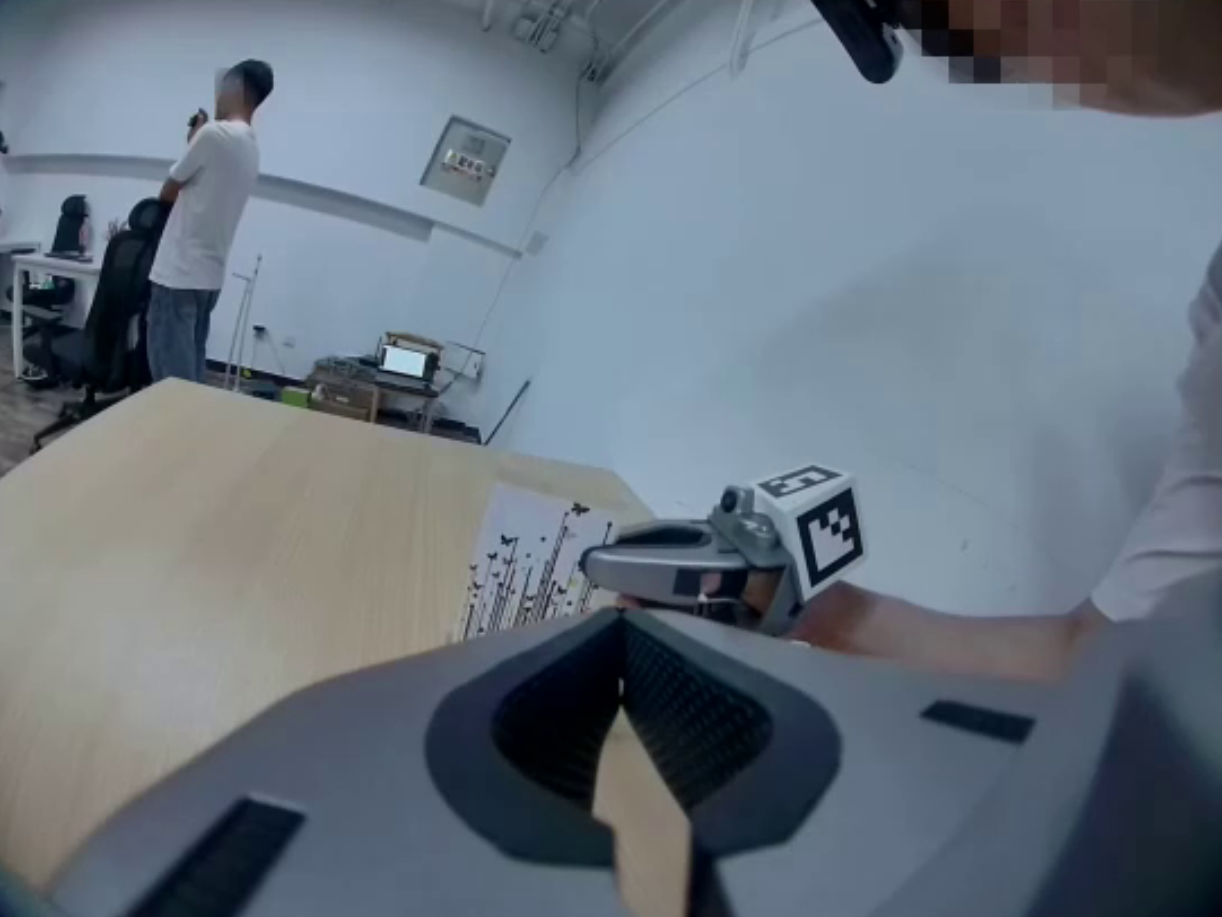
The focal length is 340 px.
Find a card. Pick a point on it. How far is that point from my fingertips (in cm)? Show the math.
Where the fingertips would meet: at (633, 597), depth ~ 11.0 cm
Card: at (531, 554), depth ~ 21.5 cm
Forward = object depth - fingertip depth = 21.5 - 11.0 = 10.5 cm
Right of the fingertips ~ -6.0 cm
Down from the fingertips ~ 2.2 cm
Total distance = sqrt(forward**2 + right**2 + down**2) = sqrt(10.5**2 + (-6.0)**2 + 2.2**2) = 12.3 cm
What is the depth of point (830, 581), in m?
0.195
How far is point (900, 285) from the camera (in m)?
0.394
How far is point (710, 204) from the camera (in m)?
0.795
